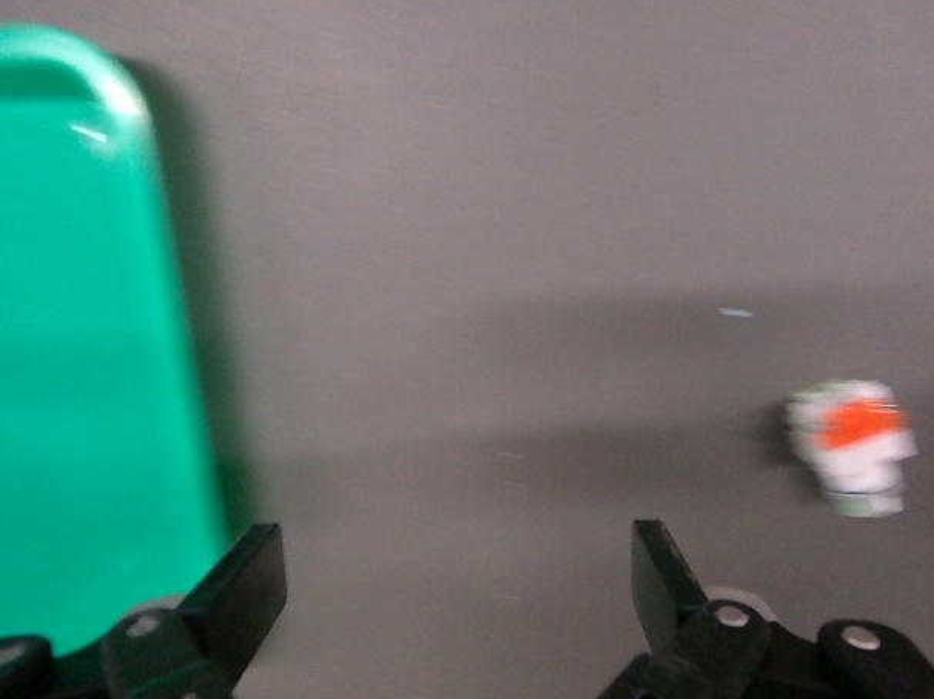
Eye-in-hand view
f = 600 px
end effector to the green tray near 111,507 axial:
0.15 m.
side shift to align with the green tray near 111,507:
Left 0.20 m.
